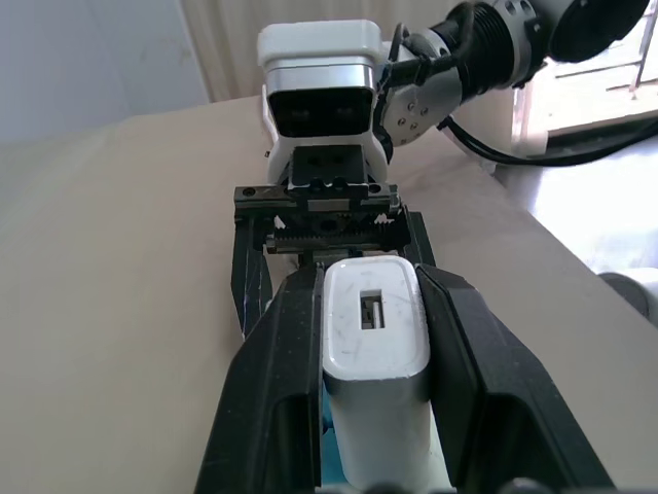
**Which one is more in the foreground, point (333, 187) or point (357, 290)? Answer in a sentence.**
Point (357, 290) is closest.

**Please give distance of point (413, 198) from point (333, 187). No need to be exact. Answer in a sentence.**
It comes to 5 in.

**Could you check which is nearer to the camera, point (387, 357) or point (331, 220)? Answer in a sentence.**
Point (387, 357) is in front.

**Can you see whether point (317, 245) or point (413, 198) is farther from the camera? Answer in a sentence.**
Point (413, 198) lies farther out.

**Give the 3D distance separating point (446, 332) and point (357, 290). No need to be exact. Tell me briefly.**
Looks like 1 in.

